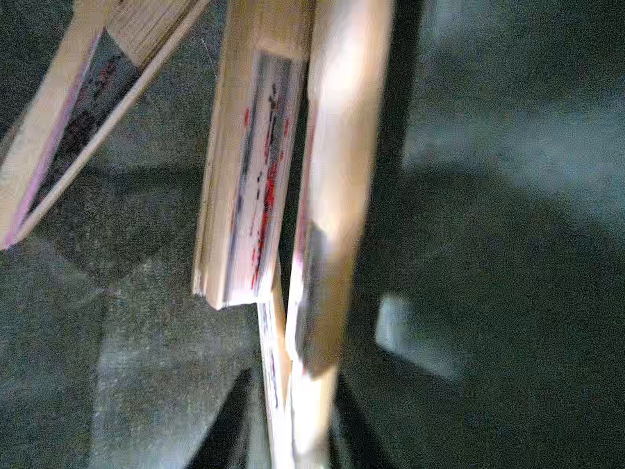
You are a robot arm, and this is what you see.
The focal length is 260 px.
Is the spot at x=362, y=47 nearer to the point the photo was taken from than the spot at x=327, y=406? (yes/no)
yes
From this vantage point, how far off is the spot at x=303, y=40? I need it in cm. Reply in plain English.
From the lens, the spot at x=303, y=40 is about 8 cm away.
For this image, determine the depth of the spot at x=230, y=395. I need it in cm. Reply in plain English.
The spot at x=230, y=395 lies at roughly 8 cm from the camera.
Which is nearest the camera out of the spot at x=344, y=59 and the spot at x=246, y=370? Reply in plain English.
Of the two, the spot at x=344, y=59 and the spot at x=246, y=370, the one nearest the camera is the spot at x=344, y=59.
Measure how far the spot at x=246, y=370 and the spot at x=344, y=59 are from each other. I need it in cm. Reply in plain English.
A string stretched from the spot at x=246, y=370 to the spot at x=344, y=59 would measure 9 cm.
Let me know the depth of the spot at x=252, y=400. I need it in cm. Reply in plain English.
Looking through the camera, the spot at x=252, y=400 is about 9 cm away.
